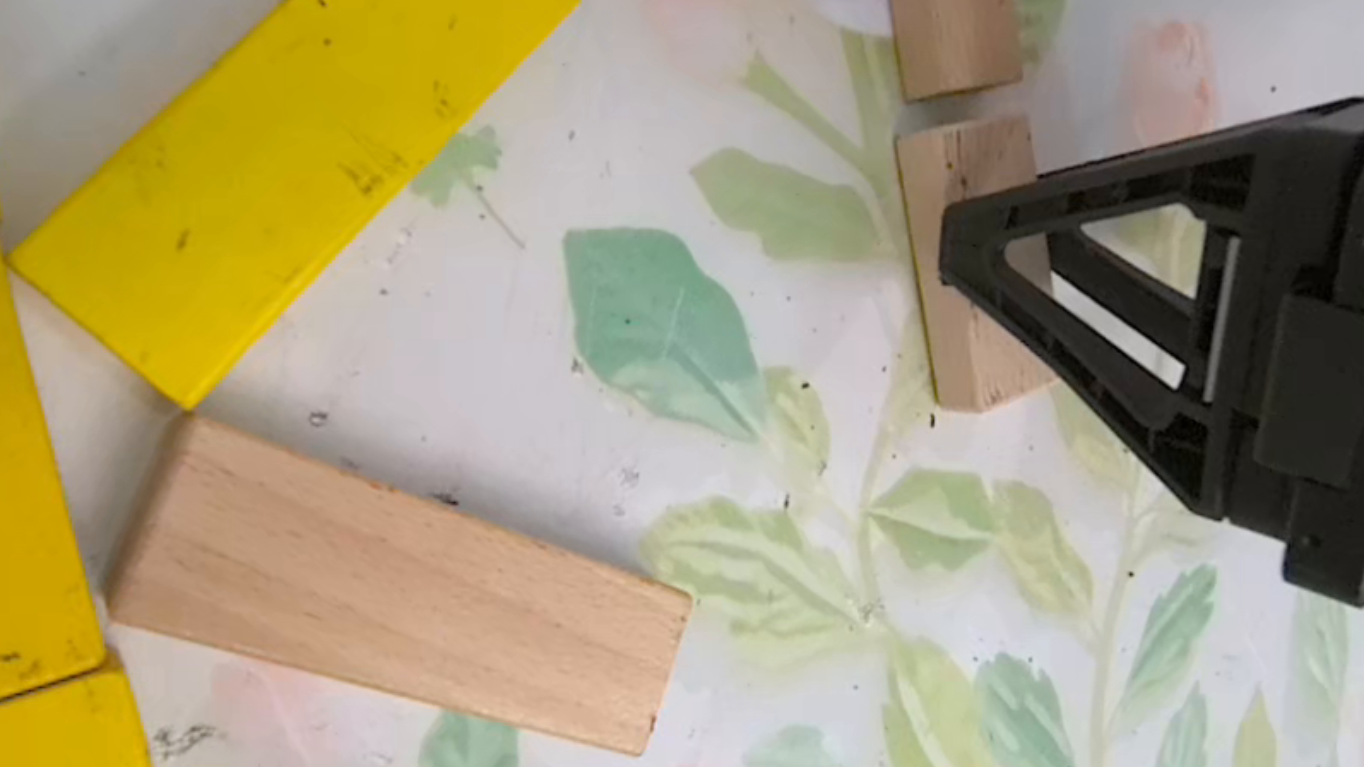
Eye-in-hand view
The true length of the pale wood block near 298,567, not its pixel size, is 89 mm.
